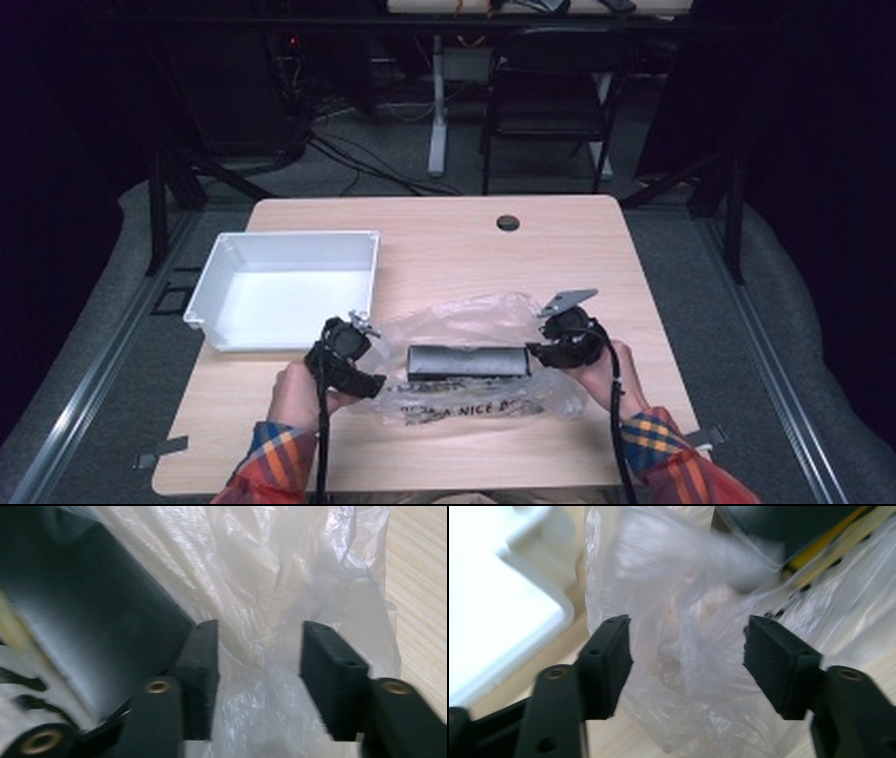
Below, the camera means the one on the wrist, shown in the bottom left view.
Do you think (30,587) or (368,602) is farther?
(368,602)

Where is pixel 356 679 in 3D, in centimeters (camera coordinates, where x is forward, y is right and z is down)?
(7.0, 3.5, 1.3)

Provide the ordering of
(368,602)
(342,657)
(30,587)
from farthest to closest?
(368,602) → (30,587) → (342,657)

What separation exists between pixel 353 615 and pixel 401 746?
0.13m

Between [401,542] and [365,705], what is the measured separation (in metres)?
0.17

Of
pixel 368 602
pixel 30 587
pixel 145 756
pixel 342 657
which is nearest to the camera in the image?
pixel 145 756

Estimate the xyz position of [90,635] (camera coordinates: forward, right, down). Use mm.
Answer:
(135, -64, 2)

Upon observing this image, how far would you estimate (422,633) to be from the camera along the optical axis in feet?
0.55

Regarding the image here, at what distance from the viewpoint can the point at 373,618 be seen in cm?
16.2

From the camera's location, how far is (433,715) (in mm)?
57

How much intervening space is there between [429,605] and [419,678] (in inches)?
2.02

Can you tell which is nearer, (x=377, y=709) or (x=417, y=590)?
(x=377, y=709)

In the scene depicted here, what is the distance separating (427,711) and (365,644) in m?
0.11

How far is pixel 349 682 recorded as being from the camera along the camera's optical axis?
0.07 m

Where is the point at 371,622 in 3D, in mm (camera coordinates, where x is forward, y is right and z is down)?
(162, 90, -5)

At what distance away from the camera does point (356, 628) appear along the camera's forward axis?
16.2 centimetres

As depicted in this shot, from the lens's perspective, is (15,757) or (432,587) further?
(432,587)

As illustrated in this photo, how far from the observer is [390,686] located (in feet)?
0.22

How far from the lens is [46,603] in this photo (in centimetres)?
13.6

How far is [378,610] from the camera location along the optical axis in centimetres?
16.3

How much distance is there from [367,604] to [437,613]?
52 mm

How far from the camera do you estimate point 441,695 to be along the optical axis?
0.15 m

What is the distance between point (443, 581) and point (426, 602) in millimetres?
23
